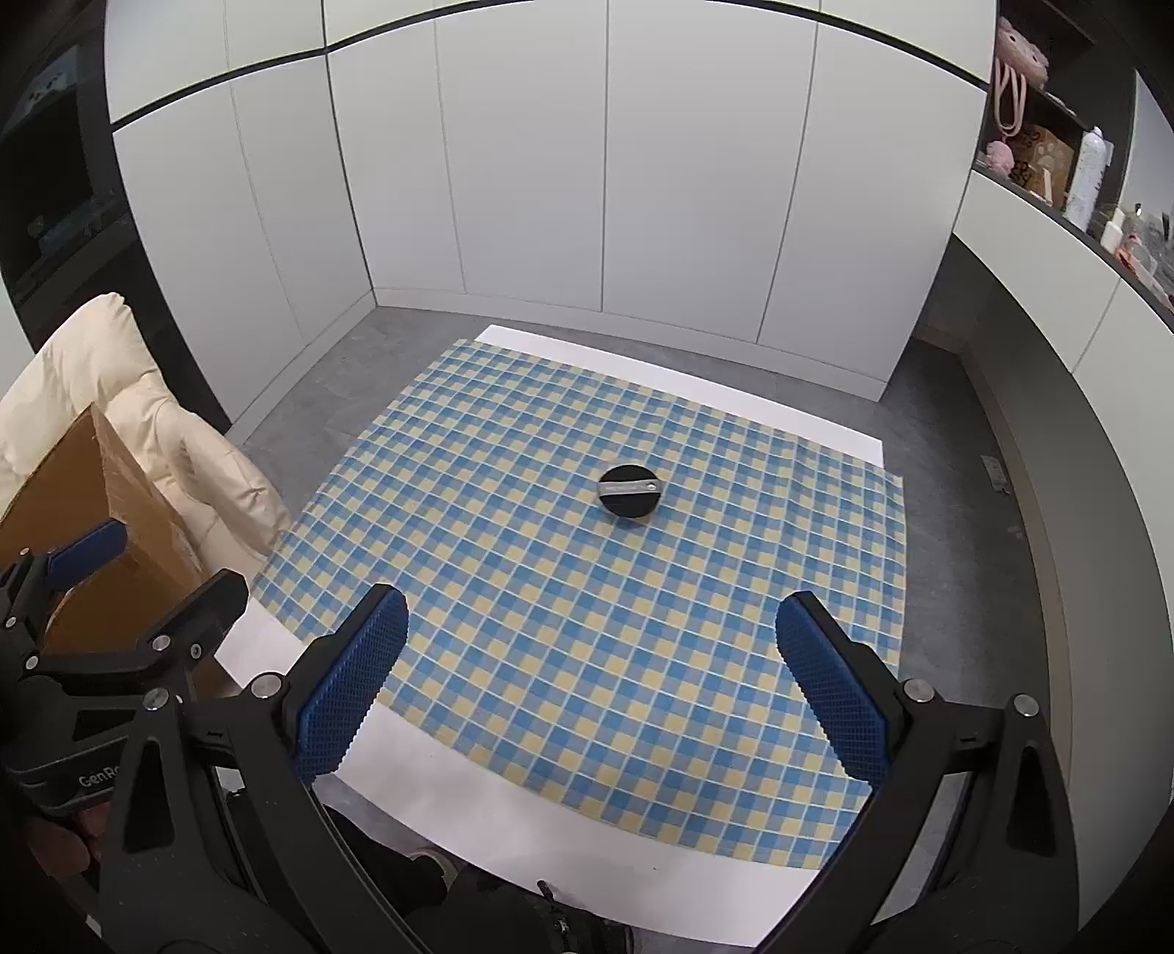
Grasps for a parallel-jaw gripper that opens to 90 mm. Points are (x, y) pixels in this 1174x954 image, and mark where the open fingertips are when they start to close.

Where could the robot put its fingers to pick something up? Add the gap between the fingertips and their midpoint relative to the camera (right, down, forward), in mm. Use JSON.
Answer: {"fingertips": [[585, 496], [670, 507]], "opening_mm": 77, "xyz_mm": [36, 36, 405]}

